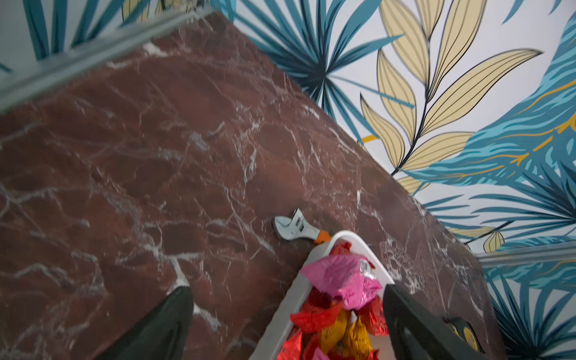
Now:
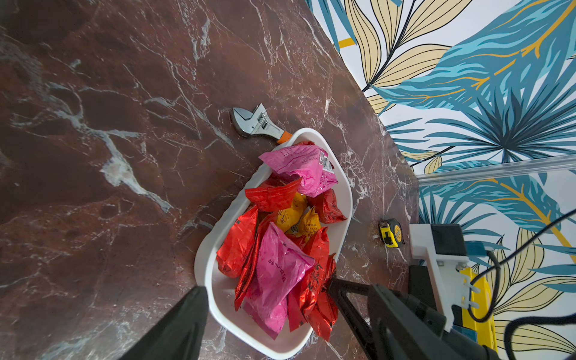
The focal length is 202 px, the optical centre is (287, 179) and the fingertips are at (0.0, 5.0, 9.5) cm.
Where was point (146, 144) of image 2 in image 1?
[204, 263]
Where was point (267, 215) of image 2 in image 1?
[311, 337]
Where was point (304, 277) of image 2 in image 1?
out of view
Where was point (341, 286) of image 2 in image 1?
out of view
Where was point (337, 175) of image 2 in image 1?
[380, 277]
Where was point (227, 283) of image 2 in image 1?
out of view
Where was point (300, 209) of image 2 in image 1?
[344, 318]
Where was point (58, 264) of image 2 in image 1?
out of view
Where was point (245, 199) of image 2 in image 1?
[289, 321]
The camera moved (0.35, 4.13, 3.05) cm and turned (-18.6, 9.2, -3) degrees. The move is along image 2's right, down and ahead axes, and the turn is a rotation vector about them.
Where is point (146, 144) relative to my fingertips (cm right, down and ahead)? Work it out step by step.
Same point in image 1: (204, 263)
Lens distortion: small, but non-square pixels can throw off triangulation
Estimated depth ≈ 20.2 cm
Right of the camera ≈ -14.1 cm
Down from the camera ≈ -3.2 cm
From the fingertips = (right, down, depth) − fingertips = (-14.1, -3.2, 20.2) − (0.0, 5.0, 9.5) = (-14.1, -8.2, 10.7) cm
Between the fingers? no
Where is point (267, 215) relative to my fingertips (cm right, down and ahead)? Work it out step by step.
Same point in image 1: (311, 337)
Lens distortion: small, but non-square pixels can throw off triangulation
Estimated depth ≈ 20.5 cm
Right of the camera ≈ -2.0 cm
Down from the camera ≈ 3.4 cm
From the fingertips = (right, down, depth) − fingertips = (-2.0, 3.4, 20.5) − (0.0, 5.0, 9.5) = (-2.0, -1.6, 11.0) cm
Between the fingers? no
